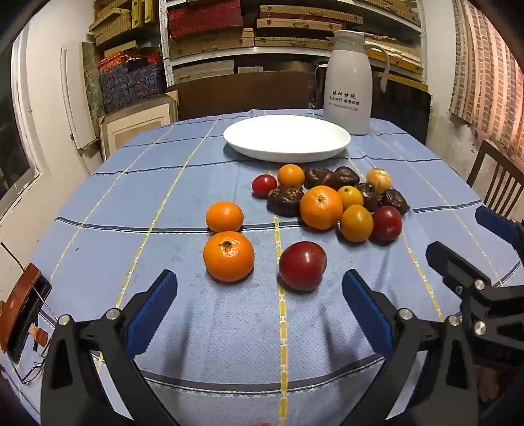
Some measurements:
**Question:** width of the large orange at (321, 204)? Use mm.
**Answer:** 45

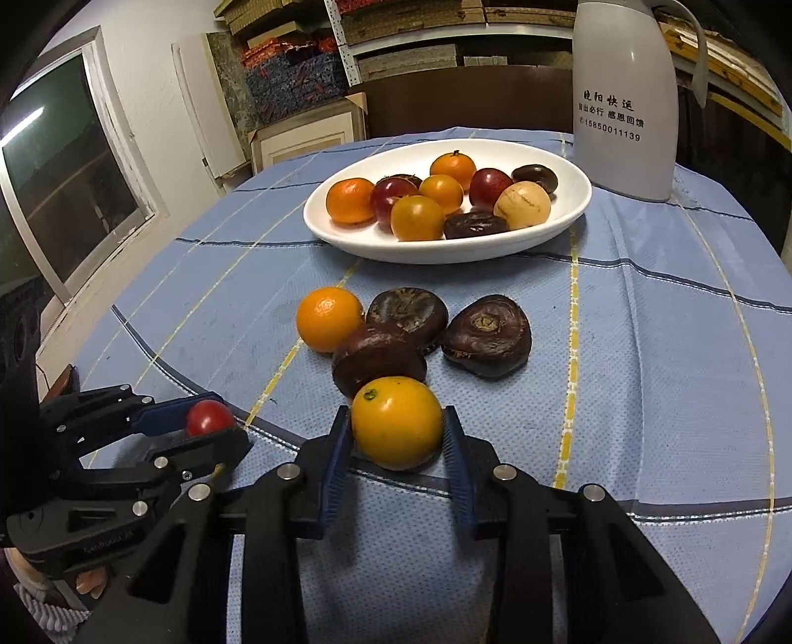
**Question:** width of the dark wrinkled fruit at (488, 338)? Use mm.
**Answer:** 40

